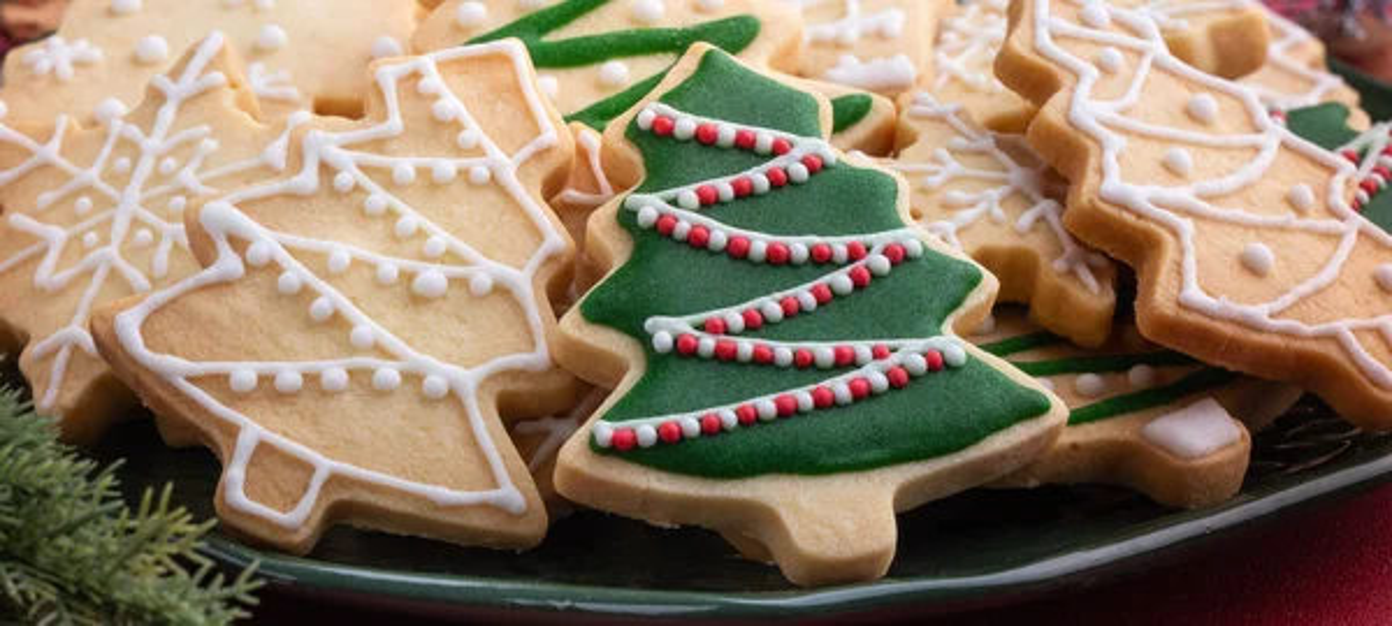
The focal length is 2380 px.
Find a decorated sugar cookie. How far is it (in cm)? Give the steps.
Location: (780, 335)
Edge pixels: (636, 107), (892, 557)
Size in pixels = sqrt((892 - 636)**2 + (557 - 107)**2) = 518 px
Real size ~ 8.8 cm
Distance from the camera = focal length * real size / size in pixels = 2380 * 8.8 / 518 = 40.4 cm
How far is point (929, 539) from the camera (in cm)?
42.3
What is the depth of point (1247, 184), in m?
0.449
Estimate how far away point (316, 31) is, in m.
0.495
